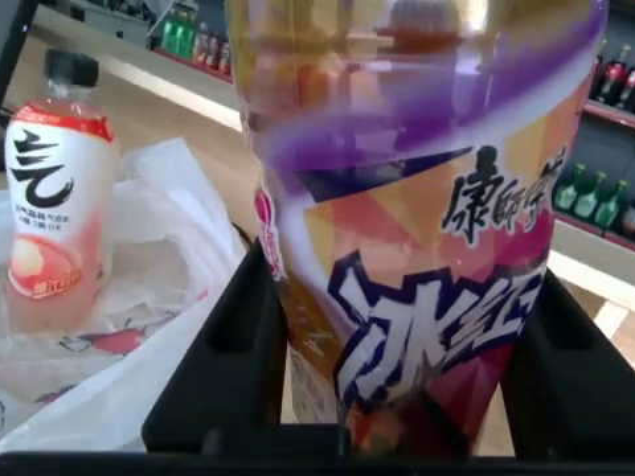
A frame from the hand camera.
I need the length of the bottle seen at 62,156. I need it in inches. around 7.9 in
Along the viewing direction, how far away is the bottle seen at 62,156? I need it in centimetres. around 27.0 cm
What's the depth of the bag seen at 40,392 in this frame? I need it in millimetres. around 280 mm
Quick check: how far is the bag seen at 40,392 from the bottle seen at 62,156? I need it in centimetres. around 15.3 cm
